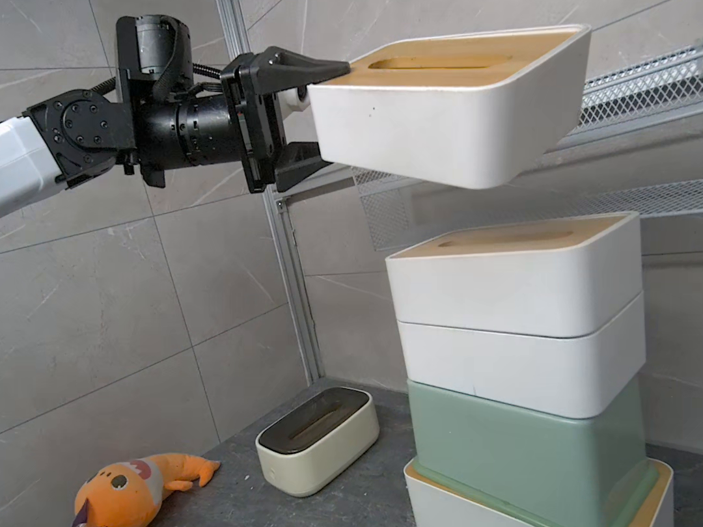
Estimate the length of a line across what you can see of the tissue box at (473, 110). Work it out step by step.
Real size: about 18.6 cm
Edge pixels: (315, 125), (581, 101)
Size in the image = sqrt((581 - 315)^2 + (125 - 101)^2) = 267 px
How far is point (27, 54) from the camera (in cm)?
69.7
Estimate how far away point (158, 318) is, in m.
0.834
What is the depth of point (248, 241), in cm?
95.9
